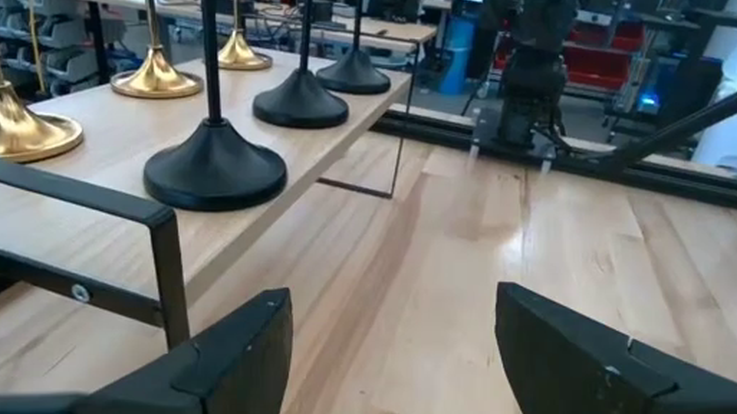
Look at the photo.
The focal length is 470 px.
For point column 486, row 125 and point column 661, row 82, whose distance to the camera is larger?

point column 661, row 82

Is point column 211, row 171 in front of point column 272, row 124, as seen from the camera? (yes/no)

yes

How far is point column 520, row 360 to point column 211, row 171?

about 6.2 inches

Along the optical axis, what's the offset from point column 332, row 17 to point column 642, row 124?

about 57.8 inches

Please determine how far apart point column 661, row 82 and point column 486, row 125 are.

about 139.2 inches

Find the distance between point column 272, row 124 and point column 642, row 124.

about 160.9 inches

